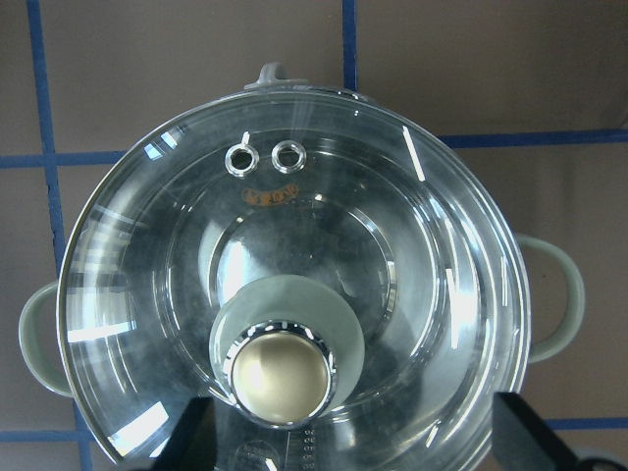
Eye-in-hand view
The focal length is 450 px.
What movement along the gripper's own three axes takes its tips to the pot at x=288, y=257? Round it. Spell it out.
left by three centimetres, up by three centimetres and forward by fourteen centimetres

